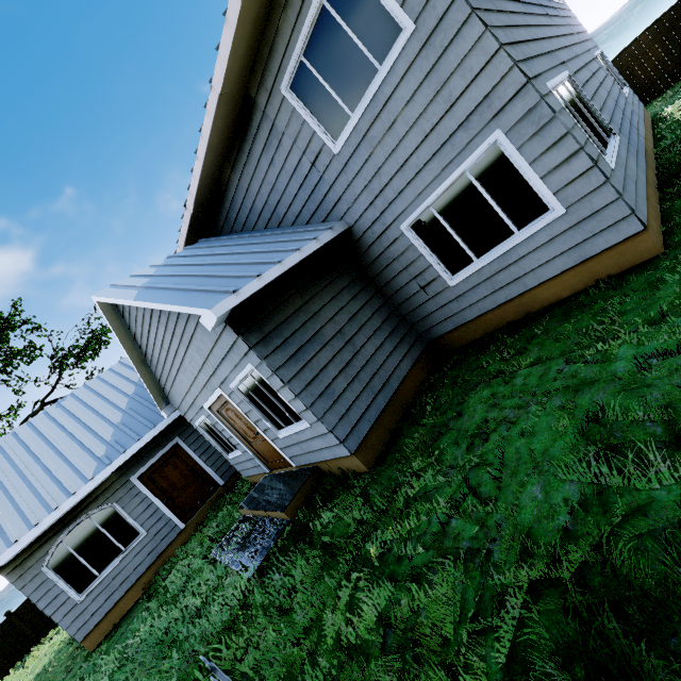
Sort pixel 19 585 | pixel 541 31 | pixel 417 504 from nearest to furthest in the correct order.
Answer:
pixel 417 504
pixel 541 31
pixel 19 585

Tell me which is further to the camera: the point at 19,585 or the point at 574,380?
the point at 19,585

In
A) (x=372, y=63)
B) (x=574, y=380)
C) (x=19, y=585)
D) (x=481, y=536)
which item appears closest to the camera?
(x=481, y=536)

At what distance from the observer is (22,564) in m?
8.64

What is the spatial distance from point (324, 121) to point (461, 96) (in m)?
2.26

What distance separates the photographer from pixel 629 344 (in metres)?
3.45

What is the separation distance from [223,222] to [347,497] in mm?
6952

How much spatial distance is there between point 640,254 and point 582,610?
4270mm

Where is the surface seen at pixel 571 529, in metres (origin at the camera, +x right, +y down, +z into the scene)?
(1.67, 1.37, 2.46)

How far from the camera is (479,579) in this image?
269 centimetres

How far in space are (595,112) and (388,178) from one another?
351cm

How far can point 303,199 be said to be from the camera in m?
6.71

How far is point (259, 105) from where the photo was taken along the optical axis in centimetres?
605

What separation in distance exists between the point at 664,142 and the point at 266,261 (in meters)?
9.31

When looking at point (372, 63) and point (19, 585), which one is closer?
point (372, 63)

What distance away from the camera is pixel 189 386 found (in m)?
7.83

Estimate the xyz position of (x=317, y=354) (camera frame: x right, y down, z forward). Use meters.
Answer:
(-0.38, 0.24, 5.62)

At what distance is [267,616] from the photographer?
4359mm

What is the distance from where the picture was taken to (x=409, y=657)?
2.65 m

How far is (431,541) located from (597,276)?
13.7 feet

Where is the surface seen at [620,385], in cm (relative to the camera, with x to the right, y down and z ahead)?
(258, 42, 313)

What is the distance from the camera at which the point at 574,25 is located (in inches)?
349
